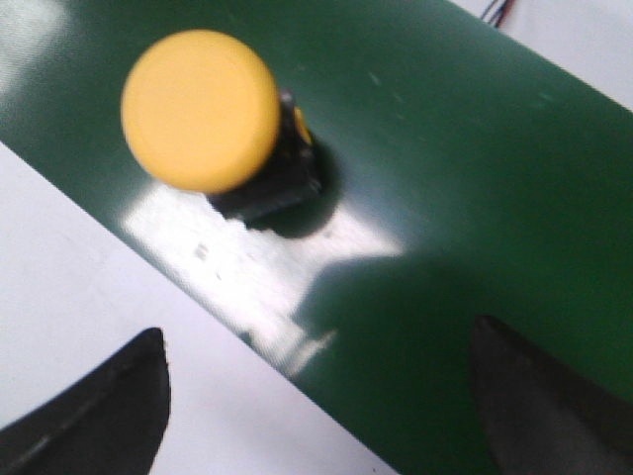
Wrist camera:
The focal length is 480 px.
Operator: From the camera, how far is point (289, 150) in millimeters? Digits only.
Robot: 122
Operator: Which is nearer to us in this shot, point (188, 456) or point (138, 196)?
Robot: point (138, 196)
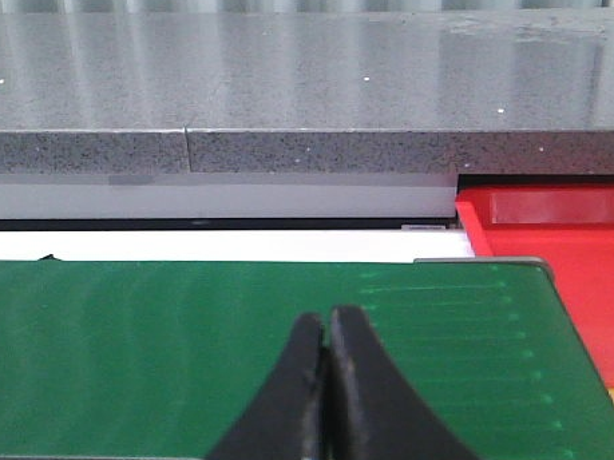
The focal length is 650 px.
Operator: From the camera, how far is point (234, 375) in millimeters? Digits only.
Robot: 301
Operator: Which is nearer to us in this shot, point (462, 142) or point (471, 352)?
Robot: point (471, 352)
